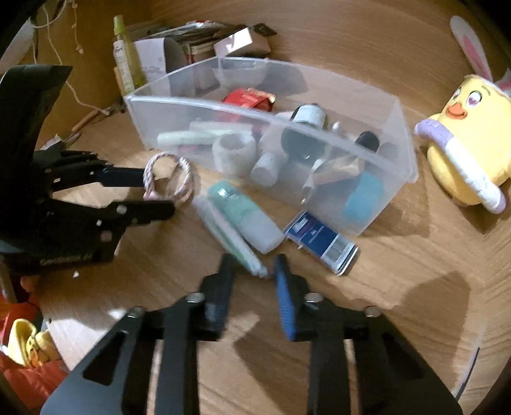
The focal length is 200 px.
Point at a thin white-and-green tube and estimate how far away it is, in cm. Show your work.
Pixel: (223, 230)
Endpoints: (220, 245), (237, 231)
Span in pixels = √((237 - 220)² + (245 - 231)²) = 22 px
Physical span ≈ 1.5 cm
Distance = focal length · physical span / span in pixels = 200 · 1.5 / 22 = 13.6 cm
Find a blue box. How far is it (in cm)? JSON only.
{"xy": [319, 242], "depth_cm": 13.1}
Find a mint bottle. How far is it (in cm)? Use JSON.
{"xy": [246, 217], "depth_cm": 13.7}
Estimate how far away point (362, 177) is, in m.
0.098
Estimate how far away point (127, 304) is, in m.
0.111
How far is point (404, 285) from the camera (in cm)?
11.2
